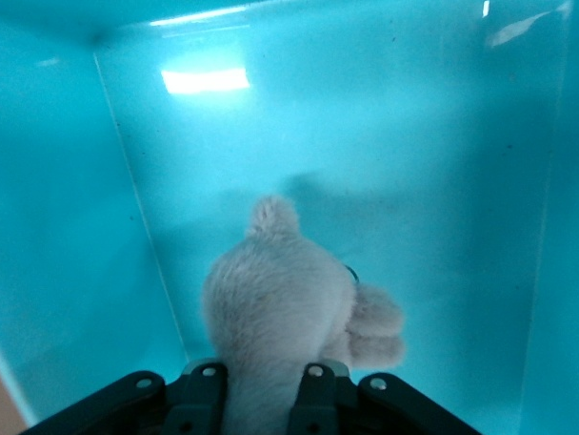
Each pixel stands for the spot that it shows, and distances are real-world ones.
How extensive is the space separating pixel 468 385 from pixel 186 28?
27.1cm

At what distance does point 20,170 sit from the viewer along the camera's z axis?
0.14 meters

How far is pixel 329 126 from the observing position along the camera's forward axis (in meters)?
0.19

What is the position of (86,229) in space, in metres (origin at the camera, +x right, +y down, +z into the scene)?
(-0.092, 0.005, 0.168)

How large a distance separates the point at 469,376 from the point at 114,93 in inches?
10.68

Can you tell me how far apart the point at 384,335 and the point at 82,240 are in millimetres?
141

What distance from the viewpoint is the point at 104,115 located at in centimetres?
18.3

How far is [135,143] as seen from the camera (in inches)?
7.69

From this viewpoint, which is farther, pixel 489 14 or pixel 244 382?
pixel 489 14

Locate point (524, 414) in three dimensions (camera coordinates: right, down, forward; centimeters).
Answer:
(15.8, 13.2, 24.4)

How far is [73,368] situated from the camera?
15.4cm

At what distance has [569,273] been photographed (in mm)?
185

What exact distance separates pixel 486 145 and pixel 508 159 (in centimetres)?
1.4

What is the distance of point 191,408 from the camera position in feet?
0.31

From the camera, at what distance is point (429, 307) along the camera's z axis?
0.729 feet

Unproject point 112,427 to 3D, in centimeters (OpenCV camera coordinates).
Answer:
(-4.9, 5.8, 10.1)

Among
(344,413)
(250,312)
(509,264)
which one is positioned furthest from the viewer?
(509,264)

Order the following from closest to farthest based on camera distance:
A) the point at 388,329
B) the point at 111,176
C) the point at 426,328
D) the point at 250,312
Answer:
the point at 250,312 → the point at 388,329 → the point at 111,176 → the point at 426,328

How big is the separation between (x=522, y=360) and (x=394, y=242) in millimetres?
121

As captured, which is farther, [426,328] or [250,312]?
[426,328]

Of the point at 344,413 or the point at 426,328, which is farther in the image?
the point at 426,328

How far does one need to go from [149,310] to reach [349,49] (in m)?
0.17

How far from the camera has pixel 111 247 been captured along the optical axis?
0.18 metres
